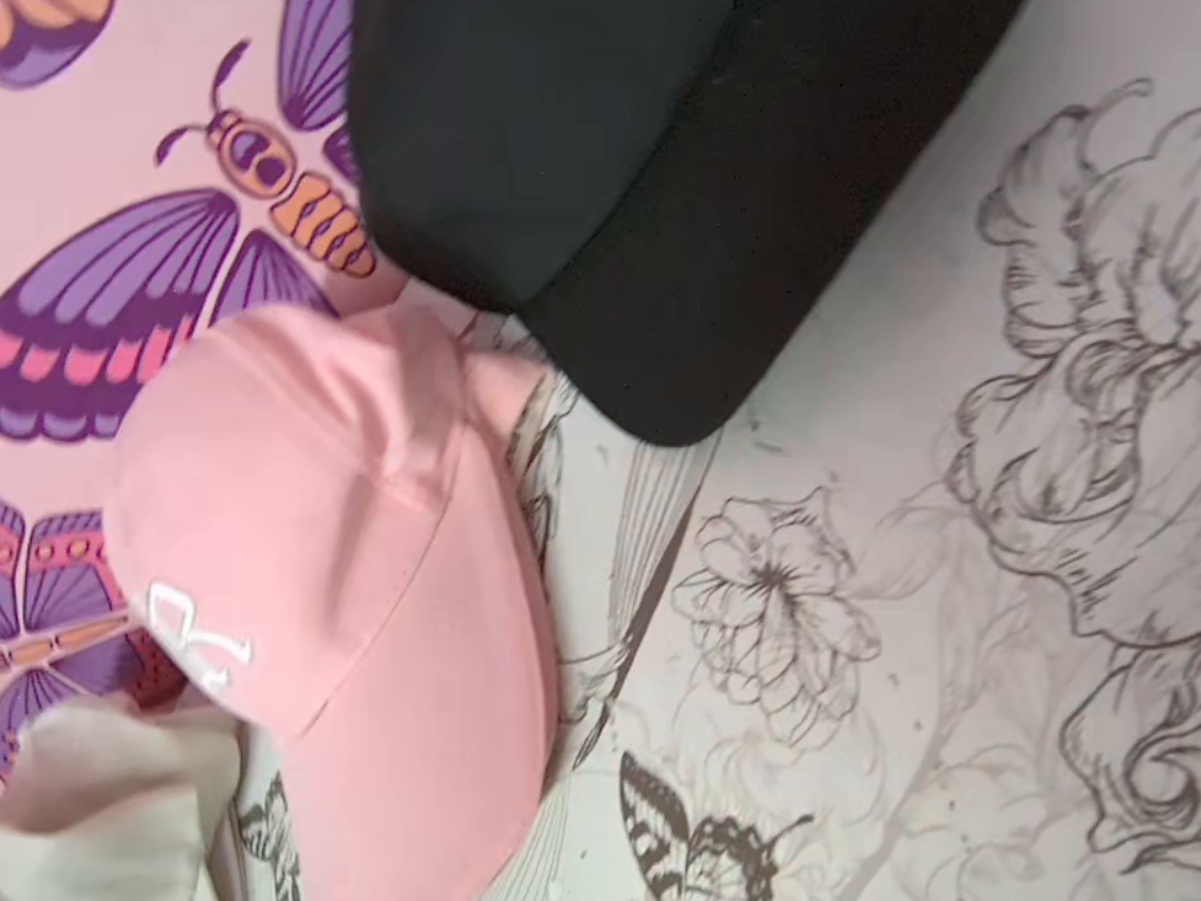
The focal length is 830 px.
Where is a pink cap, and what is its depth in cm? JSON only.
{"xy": [317, 532], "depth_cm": 25.3}
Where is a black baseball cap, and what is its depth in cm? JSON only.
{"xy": [685, 15], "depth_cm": 22.7}
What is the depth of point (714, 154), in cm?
24.0
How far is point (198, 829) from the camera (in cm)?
41.5
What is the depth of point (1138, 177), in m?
0.17
